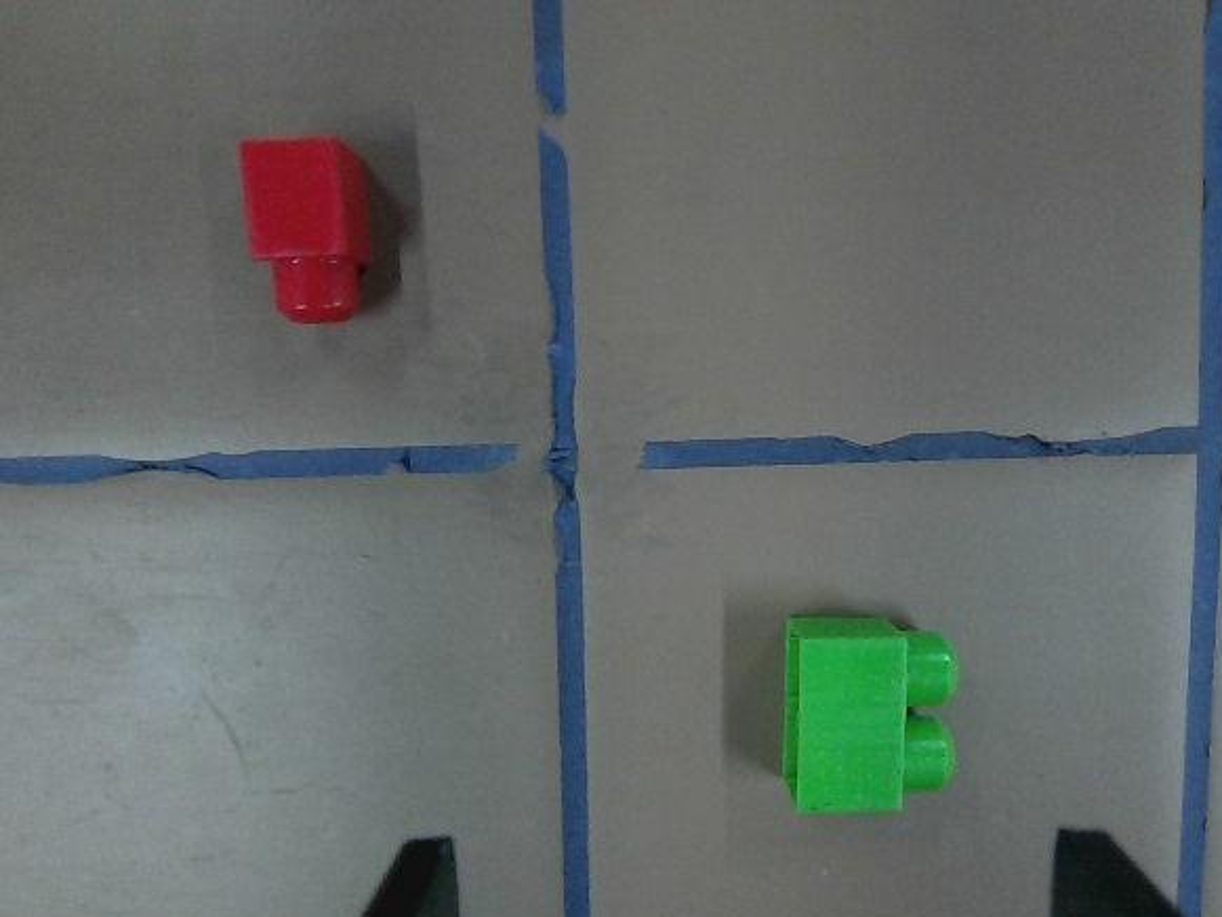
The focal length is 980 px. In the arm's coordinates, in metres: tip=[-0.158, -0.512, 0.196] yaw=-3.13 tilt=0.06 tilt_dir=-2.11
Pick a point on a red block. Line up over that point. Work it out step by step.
Red block: pixel (306, 194)
Where the gripper would land: (693, 628)
Error right in the image ≈ -0.121 m
Error up in the image ≈ 0.150 m
Image right, in the arm's axes = (cos(yaw), sin(yaw)) = (cos(-3.13), sin(-3.13)) = (-1.000, -0.012)
Image up, in the arm's axes = (-sin(yaw), cos(yaw)) = (0.012, -1.000)
Move = error right * image right + error up * image up = -0.121 * (-1.000, -0.012) + 0.150 * (0.012, -1.000) = (0.123, -0.149) m
Target = tip + move = (-0.158, -0.512) + (0.123, -0.149) = (-0.035, -0.661) m
Distance to move = sqrt(0.123^2 + (-0.149)^2) = 0.193 m
Lined up before moving (within 0.02 m)? 0.193 >= 0.02, so no
